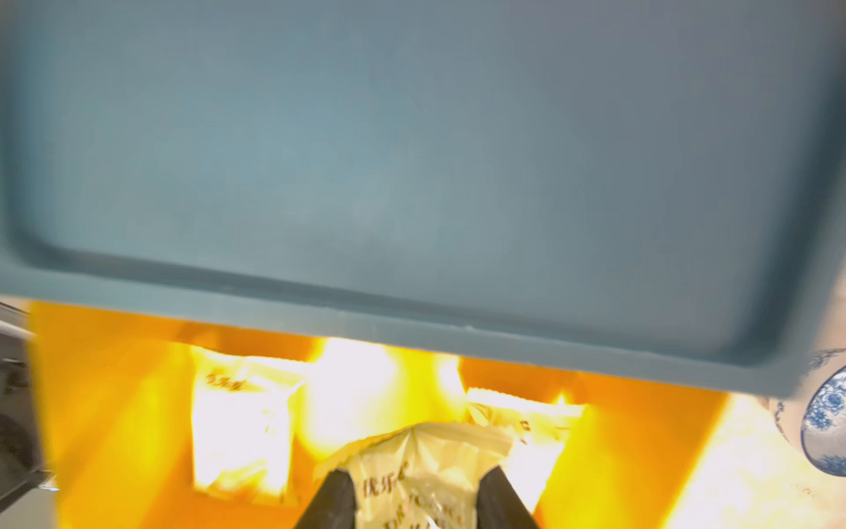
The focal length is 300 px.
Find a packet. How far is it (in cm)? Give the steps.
Position in the image: (245, 388)
Endpoints: (235, 499), (250, 356)
Apparent size = sqrt((250 - 235)^2 + (499 - 356)^2) = 144 px
Actual size: about 6.4 cm
Distance from the camera = focal length * actual size / apparent size = 300 * 6.4 / 144 = 13.3 cm
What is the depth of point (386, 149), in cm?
6.2
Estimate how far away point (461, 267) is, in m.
0.07
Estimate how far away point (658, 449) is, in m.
0.11
